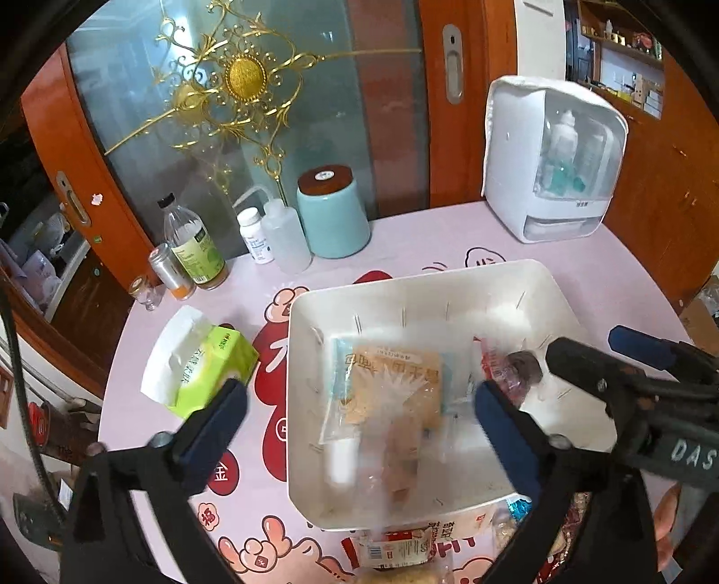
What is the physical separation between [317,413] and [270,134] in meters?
0.44

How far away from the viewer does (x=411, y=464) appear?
0.670ft

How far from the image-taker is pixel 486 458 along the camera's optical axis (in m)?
0.24

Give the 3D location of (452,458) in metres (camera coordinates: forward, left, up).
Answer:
(0.252, -0.102, -0.165)

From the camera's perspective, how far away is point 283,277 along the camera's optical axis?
46.6cm

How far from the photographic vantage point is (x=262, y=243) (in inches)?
17.89

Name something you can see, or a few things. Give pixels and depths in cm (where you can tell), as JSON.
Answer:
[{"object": "green tissue pack", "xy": [202, 364], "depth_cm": 29.0}, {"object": "tan snack", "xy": [396, 454], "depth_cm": 20.8}, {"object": "white bin", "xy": [387, 508]}, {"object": "pink tablecloth", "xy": [450, 234], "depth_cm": 48.0}]

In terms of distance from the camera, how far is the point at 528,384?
9.58 inches

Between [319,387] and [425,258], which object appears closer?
[319,387]

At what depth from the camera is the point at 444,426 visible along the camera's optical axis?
270mm

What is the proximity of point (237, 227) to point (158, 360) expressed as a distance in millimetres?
348

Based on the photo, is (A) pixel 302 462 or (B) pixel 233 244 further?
(B) pixel 233 244

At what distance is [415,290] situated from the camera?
323 millimetres

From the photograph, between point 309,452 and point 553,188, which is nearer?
point 309,452

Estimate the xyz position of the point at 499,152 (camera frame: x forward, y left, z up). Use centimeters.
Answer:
(38.5, -24.7, 26.7)

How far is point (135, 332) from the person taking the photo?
0.44 metres

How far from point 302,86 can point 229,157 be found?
0.594 feet

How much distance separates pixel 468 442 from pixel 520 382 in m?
0.09
